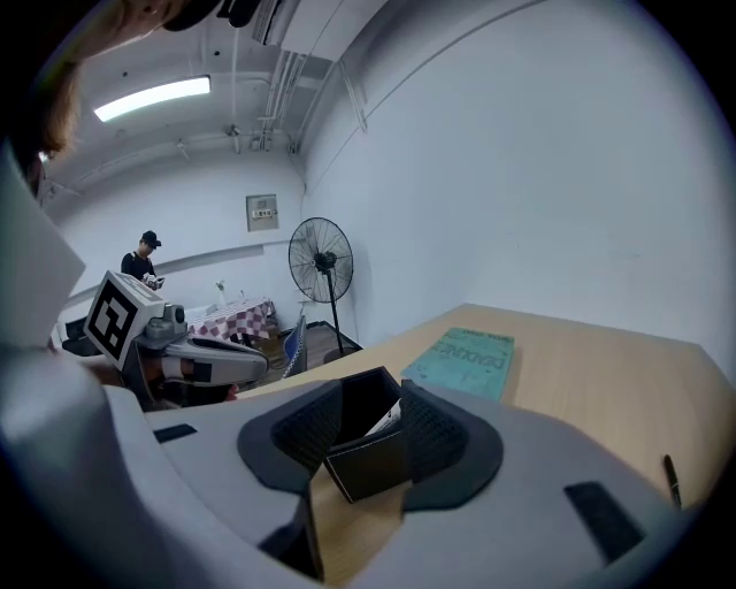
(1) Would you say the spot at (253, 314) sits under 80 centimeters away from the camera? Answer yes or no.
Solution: no
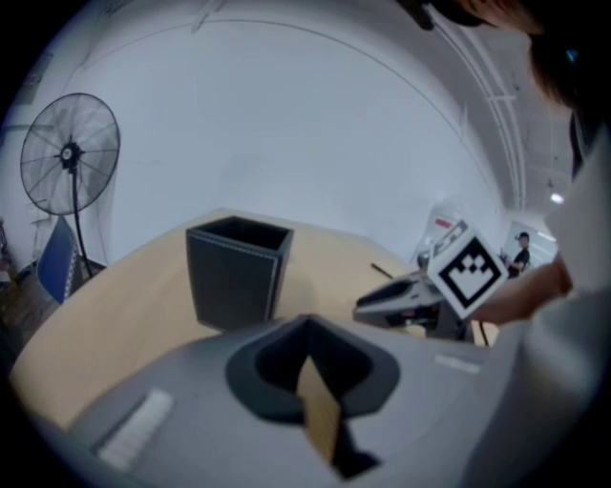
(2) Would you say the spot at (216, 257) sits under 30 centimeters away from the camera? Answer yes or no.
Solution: yes
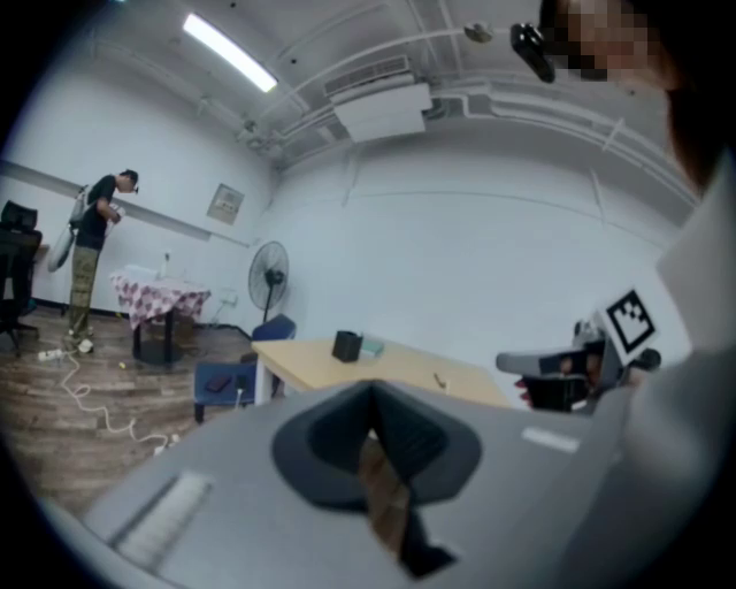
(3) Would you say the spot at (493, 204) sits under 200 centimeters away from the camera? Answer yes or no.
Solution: yes
